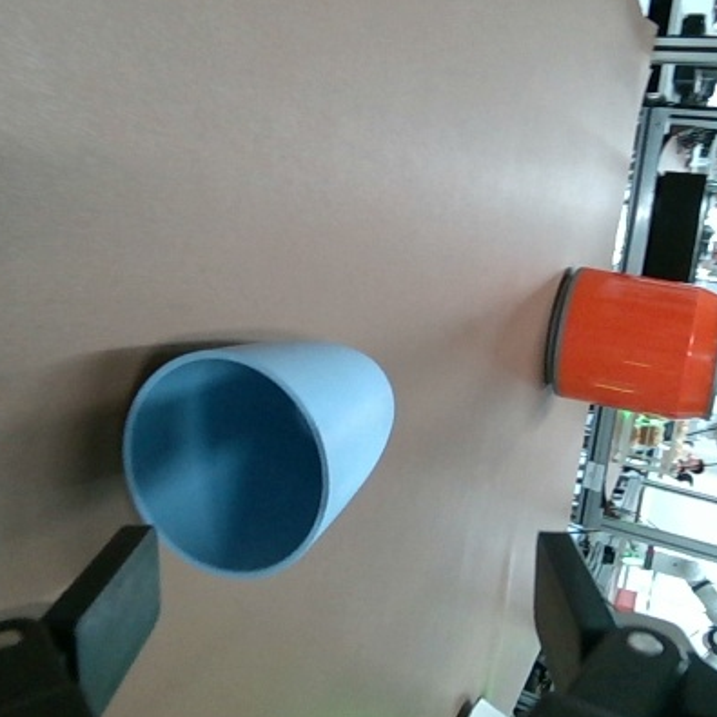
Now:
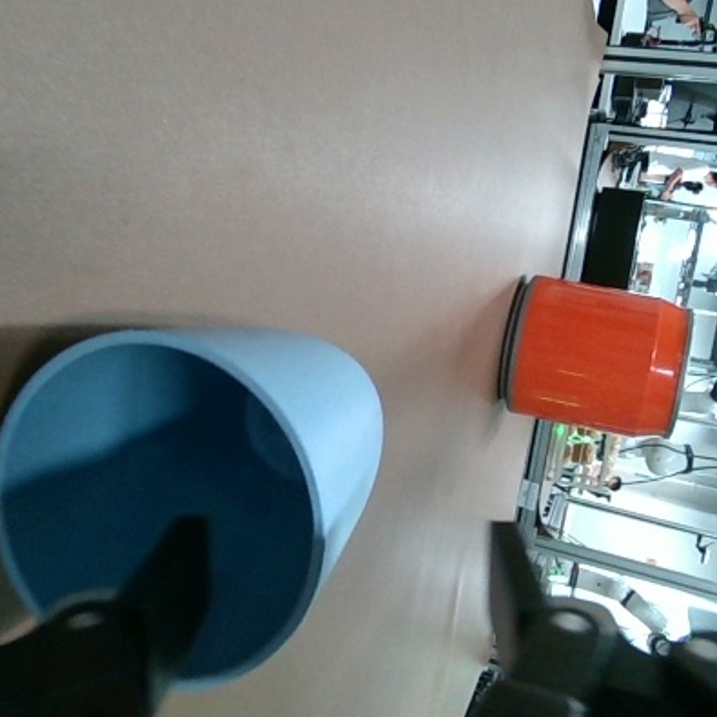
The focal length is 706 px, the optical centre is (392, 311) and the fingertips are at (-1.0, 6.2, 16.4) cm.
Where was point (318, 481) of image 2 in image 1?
[329, 459]
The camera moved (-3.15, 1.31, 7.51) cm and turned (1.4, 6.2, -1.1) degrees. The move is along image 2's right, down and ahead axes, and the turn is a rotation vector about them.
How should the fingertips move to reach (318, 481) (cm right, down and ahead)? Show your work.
Match in image 1: (329, 459)
Lens distortion: small
With the camera's turn undone = (329, 459) rotated by (-1.4, -6.2, 1.1) degrees = (247, 478)
Disparity in x = 247 - 318 = -71 px
Pixels from centre = 247 - 392 = -145 px
Depth = (focal length * move right - pixels from centre * move ahead) / disparity = (706 * (-3.15) - (-145) * 7.51) / (-71) = (-2223.9 - (-1088.95)) / (-71) = -1134.95 / (-71) = 16.0 cm
Right of the camera = (x - centre x) * depth / focal length = (318 - 392) * 16.0 / 706 = -1.7 cm
Down from the camera = (y - centre y) * depth / focal length = (481 - 311) * 16.0 / 706 = 3.9 cm
Offset = (right, down, depth) - fingertips = (-1.7, 3.9, 16.0) - (-1.0, 6.2, 16.4) = (-0.7, -2.3, -0.4) cm
Between the fingers? no
